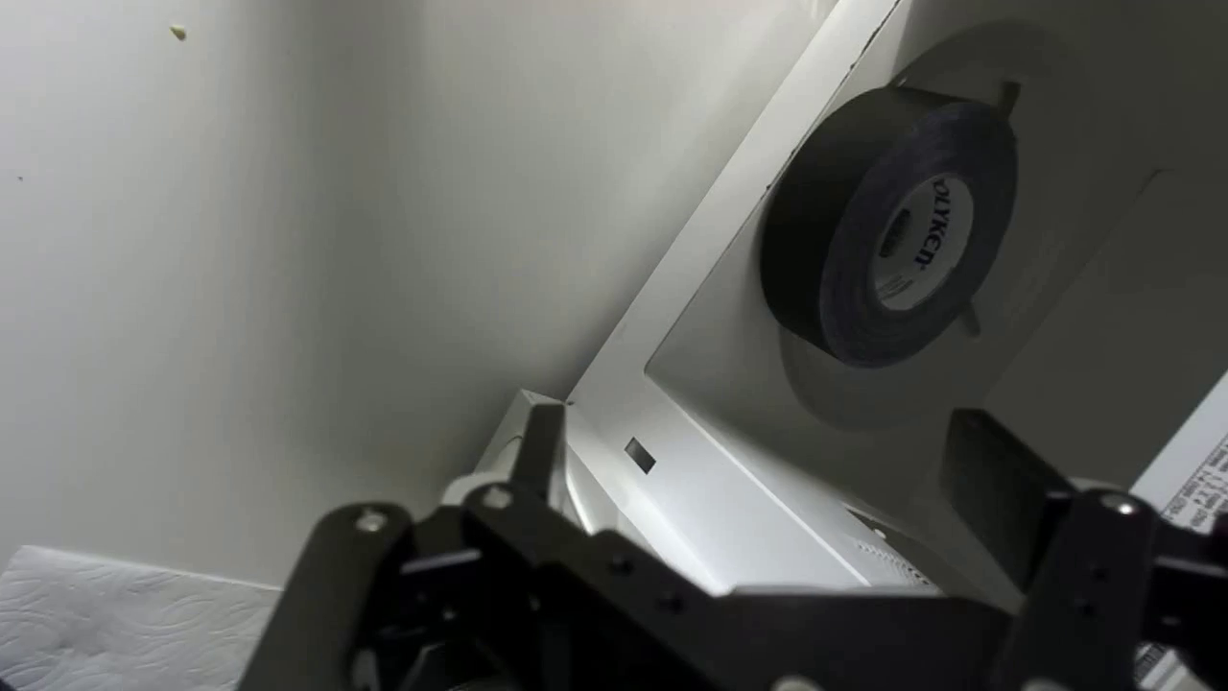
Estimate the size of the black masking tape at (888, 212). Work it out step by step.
Actual span ≈ 14.2 cm
Edges: (834, 356), (936, 94)
Apparent span = √((936 − 834)² + (356 − 94)²) = 281 px
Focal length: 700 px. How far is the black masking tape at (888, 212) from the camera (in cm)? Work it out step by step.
Distance from the camera = focal length × actual span ÷ apparent span = 700 × 14.2 ÷ 281 = 35.4 cm
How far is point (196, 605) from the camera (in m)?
0.39
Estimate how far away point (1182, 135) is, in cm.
54.6
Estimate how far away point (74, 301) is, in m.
0.29
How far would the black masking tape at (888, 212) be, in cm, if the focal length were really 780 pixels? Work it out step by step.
Distance from the camera = focal length × actual span ÷ apparent span = 780 × 14.2 ÷ 281 = 39.4 cm
